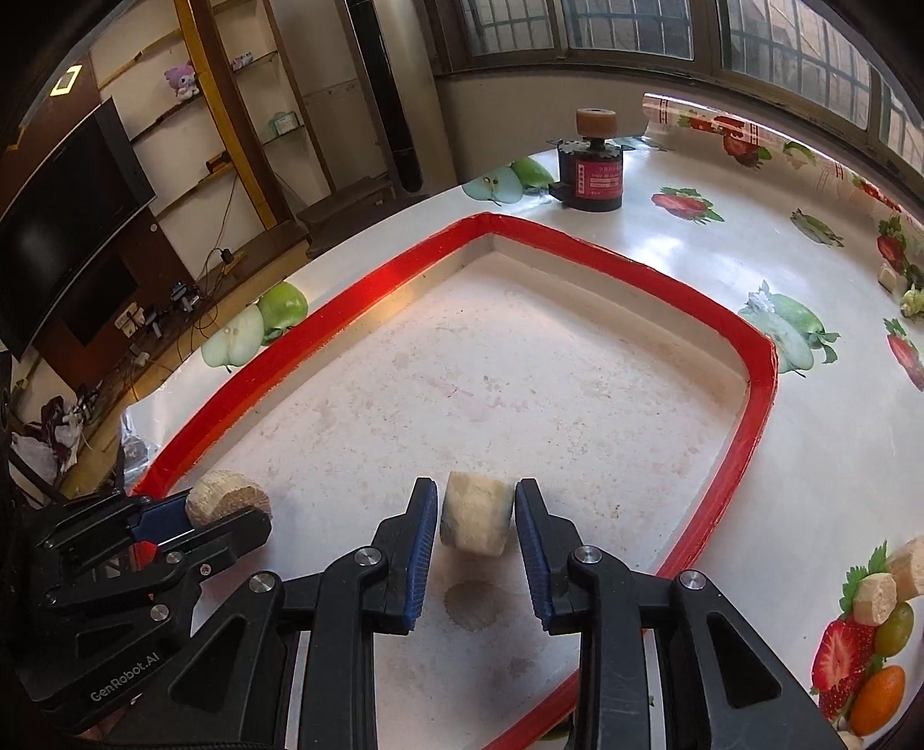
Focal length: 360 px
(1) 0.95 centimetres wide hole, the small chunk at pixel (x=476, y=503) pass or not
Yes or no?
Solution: No.
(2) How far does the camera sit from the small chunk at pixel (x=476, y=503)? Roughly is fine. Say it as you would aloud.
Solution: Eleven centimetres.
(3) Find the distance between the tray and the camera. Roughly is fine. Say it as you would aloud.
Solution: Eighteen centimetres.
